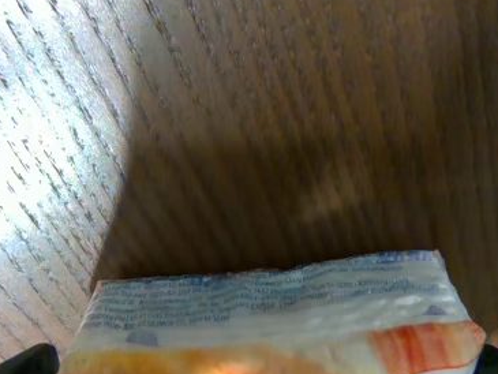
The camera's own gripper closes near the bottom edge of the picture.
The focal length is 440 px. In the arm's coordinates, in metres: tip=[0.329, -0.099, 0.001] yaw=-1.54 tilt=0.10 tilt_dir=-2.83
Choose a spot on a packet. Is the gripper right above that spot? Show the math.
Packet: at (306, 361)
Where the gripper would land: (256, 369)
Offset right in the picture ≈ 0.008 m
Offset up in the picture ≈ 0.019 m
Picture right, in the arm's axes = (cos(yaw), sin(yaw)) = (cos(-1.54), sin(-1.54)) = (0.031, -1.000)
Picture up, in the arm's axes = (-sin(yaw), cos(yaw)) = (1.000, 0.031)
Move = offset right · picture right + offset up · picture up = 0.008 · (0.031, -1.000) + 0.019 · (1.000, 0.031) = (0.019, -0.007) m
Goal = tip + move = (0.329, -0.099) + (0.019, -0.007) = (0.348, -0.106) m
Distance to move = √(0.019² + (-0.007)²) = 0.02025 m
Lined up (within 0.02 m)? 0.02025 ≥ 0.02, so no
